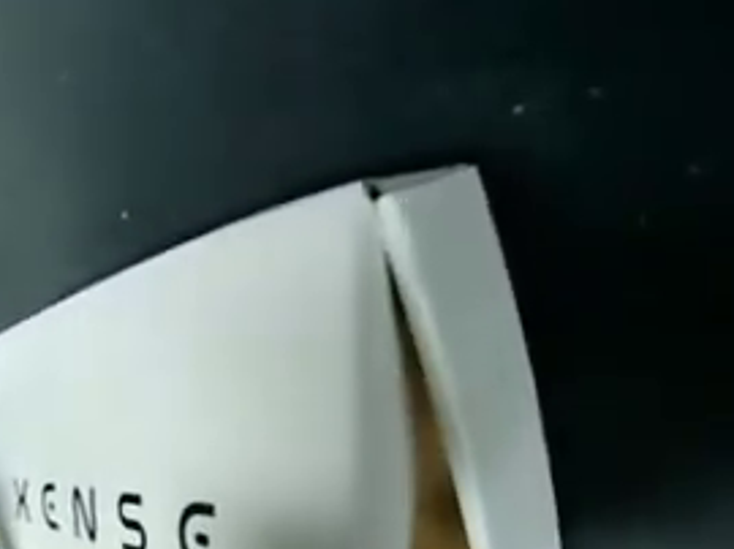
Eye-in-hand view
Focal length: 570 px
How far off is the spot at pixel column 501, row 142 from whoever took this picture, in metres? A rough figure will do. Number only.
0.13
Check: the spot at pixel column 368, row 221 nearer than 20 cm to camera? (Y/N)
Y.
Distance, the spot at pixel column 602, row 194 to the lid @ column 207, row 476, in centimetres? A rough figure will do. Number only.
10
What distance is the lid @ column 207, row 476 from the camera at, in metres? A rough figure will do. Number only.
0.11
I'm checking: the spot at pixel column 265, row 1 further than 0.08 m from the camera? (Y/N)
Y.
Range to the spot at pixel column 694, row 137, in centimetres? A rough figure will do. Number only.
11
